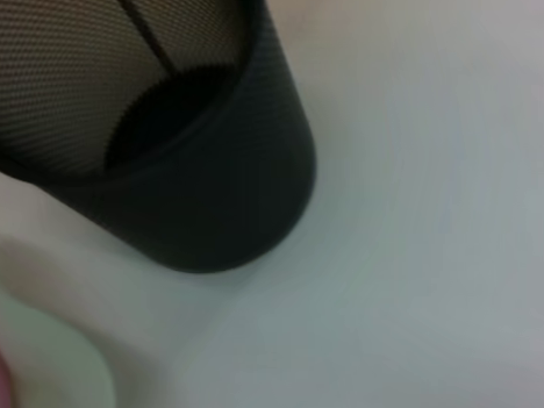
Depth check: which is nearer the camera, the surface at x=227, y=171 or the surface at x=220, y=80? the surface at x=227, y=171
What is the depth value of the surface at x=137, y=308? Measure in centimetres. around 25.4 centimetres
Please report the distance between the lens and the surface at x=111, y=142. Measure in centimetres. around 26.3 centimetres
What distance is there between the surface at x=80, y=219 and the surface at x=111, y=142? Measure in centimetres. around 3.3 centimetres
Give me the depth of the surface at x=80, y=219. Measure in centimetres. around 27.0 centimetres
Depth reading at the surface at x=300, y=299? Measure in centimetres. around 24.3 centimetres
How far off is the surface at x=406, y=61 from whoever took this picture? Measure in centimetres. around 26.3 centimetres
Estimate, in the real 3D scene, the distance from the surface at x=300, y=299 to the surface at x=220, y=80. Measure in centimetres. around 8.9 centimetres
